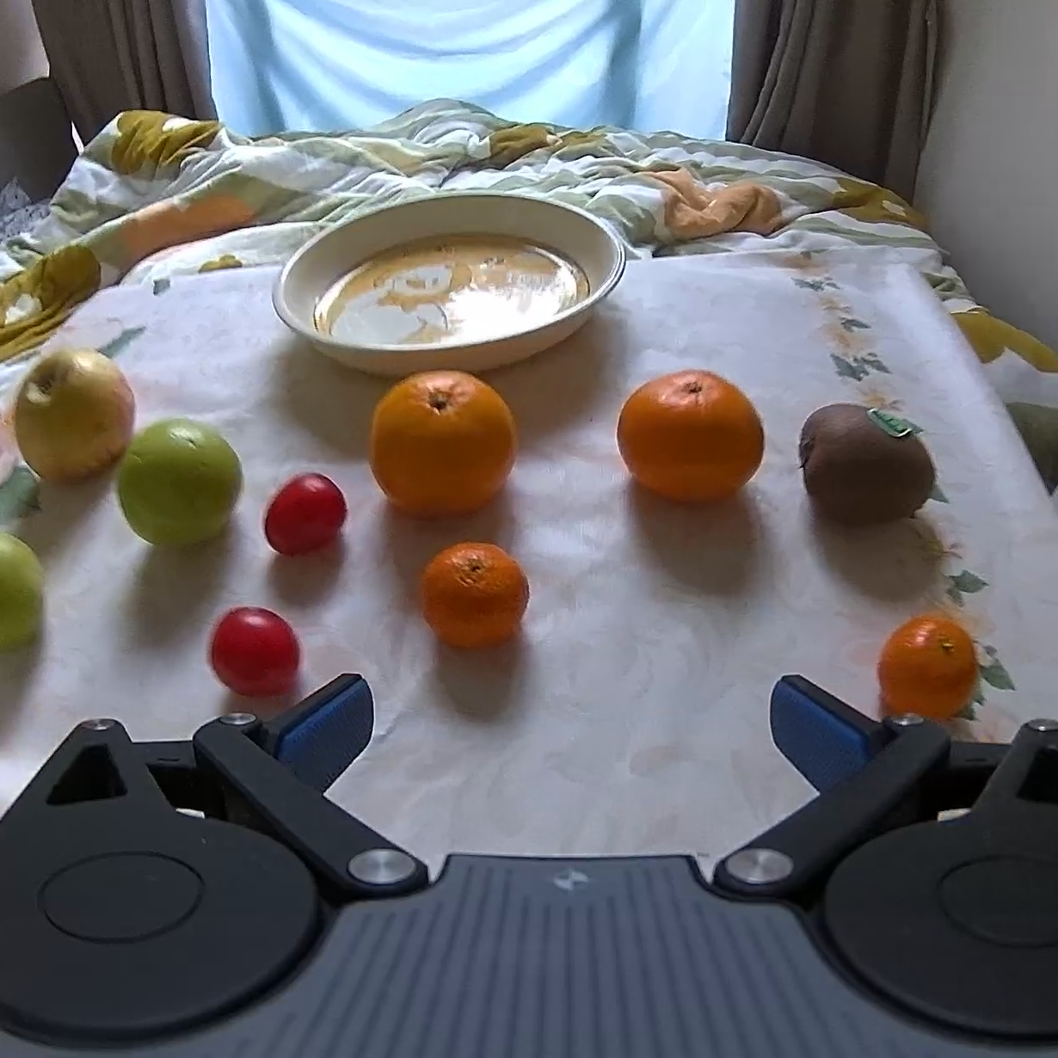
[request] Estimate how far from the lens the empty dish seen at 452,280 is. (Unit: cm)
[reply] 35.8 cm.
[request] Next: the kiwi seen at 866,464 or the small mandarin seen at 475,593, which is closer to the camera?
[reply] The small mandarin.
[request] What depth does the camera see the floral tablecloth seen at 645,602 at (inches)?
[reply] 8.9 in.
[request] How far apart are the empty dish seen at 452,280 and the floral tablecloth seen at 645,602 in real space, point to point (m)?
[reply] 0.238 m.
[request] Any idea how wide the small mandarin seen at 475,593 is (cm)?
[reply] 3.5 cm.
